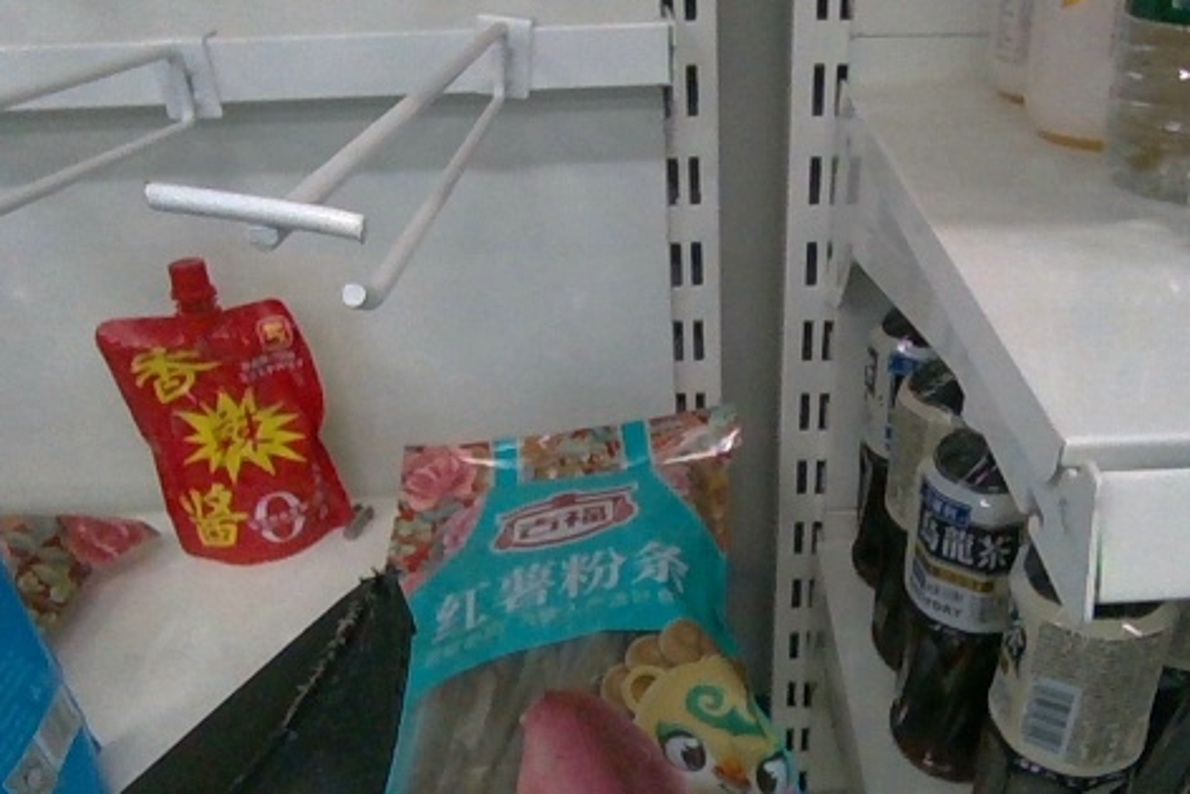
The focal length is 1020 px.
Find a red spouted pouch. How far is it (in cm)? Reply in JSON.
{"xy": [220, 389], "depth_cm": 52.5}
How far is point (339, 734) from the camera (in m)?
0.082
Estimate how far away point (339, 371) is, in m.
0.582
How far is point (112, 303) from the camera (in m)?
0.549
